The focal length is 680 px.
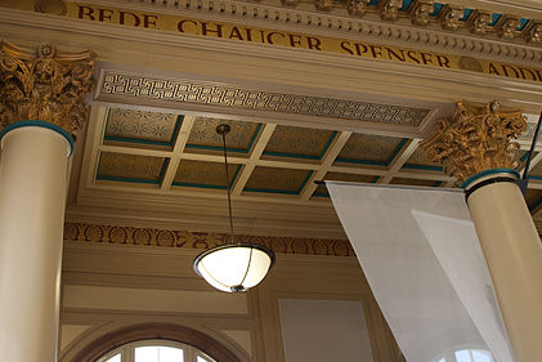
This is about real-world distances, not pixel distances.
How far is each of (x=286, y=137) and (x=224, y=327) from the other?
7.40 ft

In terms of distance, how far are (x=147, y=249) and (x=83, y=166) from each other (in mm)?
1315

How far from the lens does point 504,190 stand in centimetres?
519

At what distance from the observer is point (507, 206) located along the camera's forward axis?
16.8 feet

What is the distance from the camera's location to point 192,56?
16.8 ft

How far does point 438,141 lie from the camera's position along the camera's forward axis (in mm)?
5795

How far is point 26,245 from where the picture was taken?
374cm

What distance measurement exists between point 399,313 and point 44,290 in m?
2.36

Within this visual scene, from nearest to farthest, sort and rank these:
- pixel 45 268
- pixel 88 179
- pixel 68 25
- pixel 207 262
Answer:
pixel 45 268
pixel 68 25
pixel 207 262
pixel 88 179

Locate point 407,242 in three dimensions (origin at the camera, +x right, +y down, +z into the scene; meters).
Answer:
(0.97, 0.43, 4.96)

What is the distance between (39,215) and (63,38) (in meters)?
1.57

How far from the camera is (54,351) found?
3.63 m

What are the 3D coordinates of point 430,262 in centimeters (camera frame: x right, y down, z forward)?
(113, 57, 496)

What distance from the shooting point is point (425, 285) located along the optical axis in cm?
486

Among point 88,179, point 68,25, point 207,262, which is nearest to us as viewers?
point 68,25

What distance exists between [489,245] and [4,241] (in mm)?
3297

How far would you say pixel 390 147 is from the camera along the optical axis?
749 cm

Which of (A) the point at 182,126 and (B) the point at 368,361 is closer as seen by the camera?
(A) the point at 182,126

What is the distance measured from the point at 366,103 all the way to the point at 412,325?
6.19 ft

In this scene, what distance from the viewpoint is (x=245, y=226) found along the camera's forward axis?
27.0 ft

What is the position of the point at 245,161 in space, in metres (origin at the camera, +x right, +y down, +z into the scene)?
(-0.28, -0.21, 7.29)

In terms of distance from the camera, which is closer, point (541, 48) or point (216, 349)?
point (541, 48)

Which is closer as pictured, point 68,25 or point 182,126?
point 68,25
